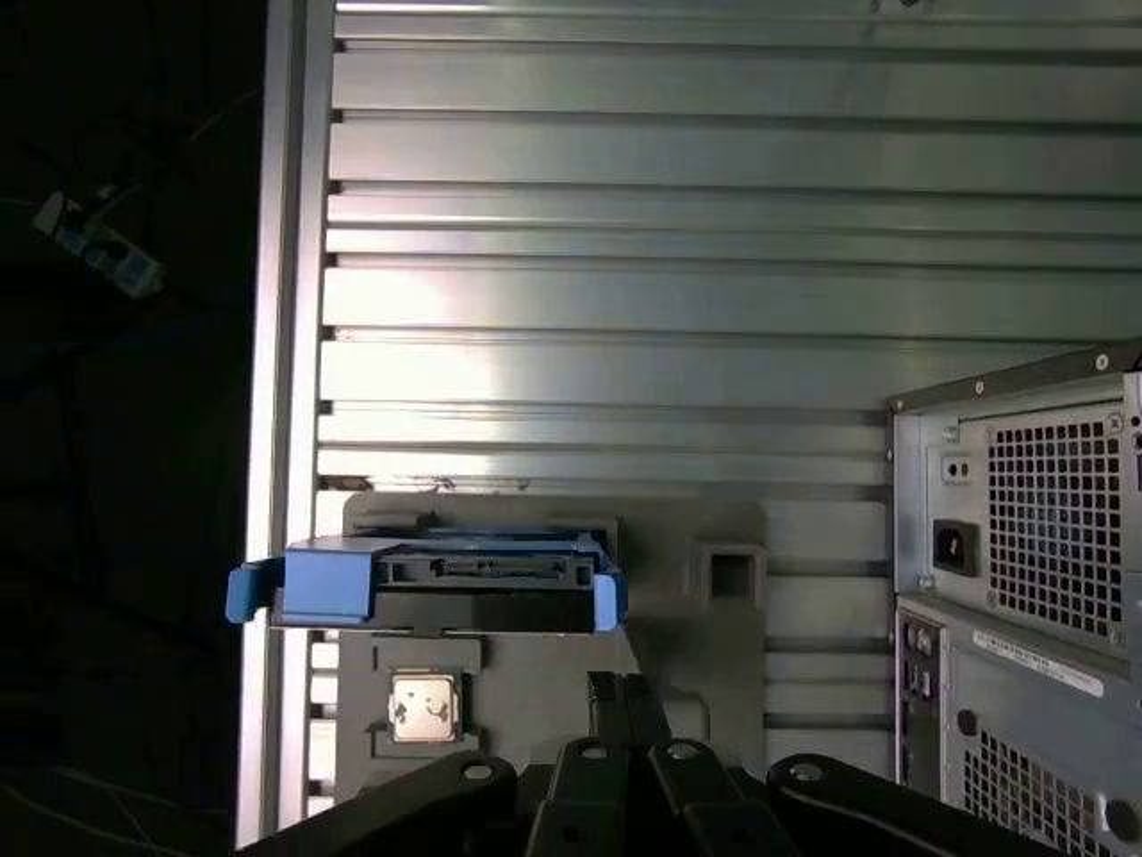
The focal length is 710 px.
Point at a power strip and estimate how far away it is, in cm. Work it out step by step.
Position in the image: (93, 241)
Opposite edges: (43, 205), (159, 290)
Apparent span = sqrt((159 - 43)^2 + (290 - 205)^2) = 144 px
Real span ≈ 25.6 cm
Depth = focal length * real span / apparent span = 710 * 25.6 / 144 = 126.2 cm
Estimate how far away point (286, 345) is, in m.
0.38
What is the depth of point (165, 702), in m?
1.19
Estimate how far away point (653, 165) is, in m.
0.38
